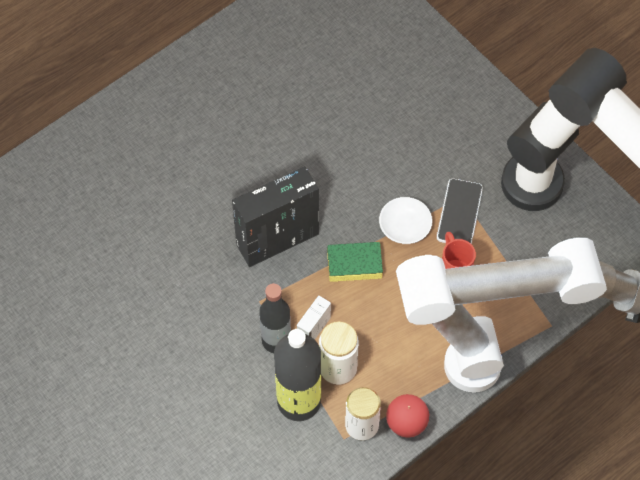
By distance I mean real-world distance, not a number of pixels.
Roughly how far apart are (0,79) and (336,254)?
4.736ft

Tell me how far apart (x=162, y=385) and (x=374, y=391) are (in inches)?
17.38

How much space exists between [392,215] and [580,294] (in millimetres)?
549

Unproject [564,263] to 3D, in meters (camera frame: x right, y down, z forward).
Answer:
(0.450, 0.043, 2.979)

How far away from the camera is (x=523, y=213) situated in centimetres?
342.2

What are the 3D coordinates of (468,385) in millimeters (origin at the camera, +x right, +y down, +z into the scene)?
(294, 288, 3206)

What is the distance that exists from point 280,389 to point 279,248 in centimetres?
37.4

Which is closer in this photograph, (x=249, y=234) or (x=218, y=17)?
(x=249, y=234)

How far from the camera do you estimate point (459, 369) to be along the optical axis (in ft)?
10.343

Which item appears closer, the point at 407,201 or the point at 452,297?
the point at 452,297

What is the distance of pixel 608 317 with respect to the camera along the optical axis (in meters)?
4.045

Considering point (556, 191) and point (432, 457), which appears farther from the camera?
point (432, 457)

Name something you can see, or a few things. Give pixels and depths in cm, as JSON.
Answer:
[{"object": "phone", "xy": [460, 210], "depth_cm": 341.6}, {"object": "box", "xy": [315, 318], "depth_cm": 322.8}]

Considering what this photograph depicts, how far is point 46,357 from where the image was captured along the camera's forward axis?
3271 mm

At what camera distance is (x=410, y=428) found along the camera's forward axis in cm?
313.4

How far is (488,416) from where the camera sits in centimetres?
392.3

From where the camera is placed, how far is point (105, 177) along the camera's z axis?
11.364 feet

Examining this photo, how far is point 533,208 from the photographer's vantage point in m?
3.409
